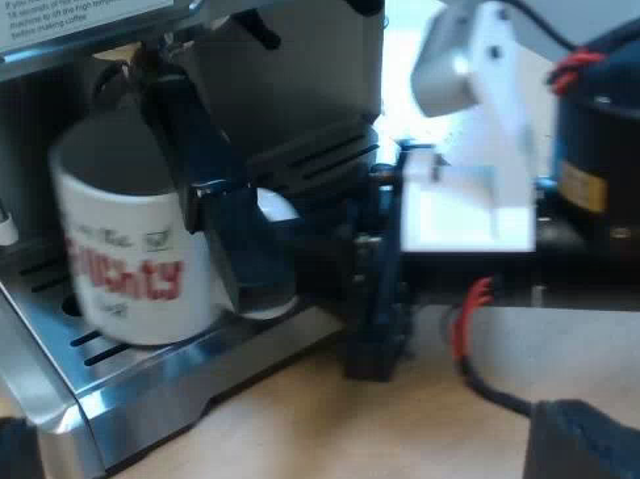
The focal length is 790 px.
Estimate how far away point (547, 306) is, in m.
0.332
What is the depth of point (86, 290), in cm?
39.9
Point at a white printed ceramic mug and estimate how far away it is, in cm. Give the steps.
Pixel: (149, 288)
Edge pixels: (87, 120), (169, 343)
Apparent size = sqrt((169 - 87)^2 + (343 - 120)^2) = 238 px
True size ≈ 11.7 cm
Distance = focal length * true size / apparent size = 790 * 11.7 / 238 = 38.8 cm
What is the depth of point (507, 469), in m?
0.432
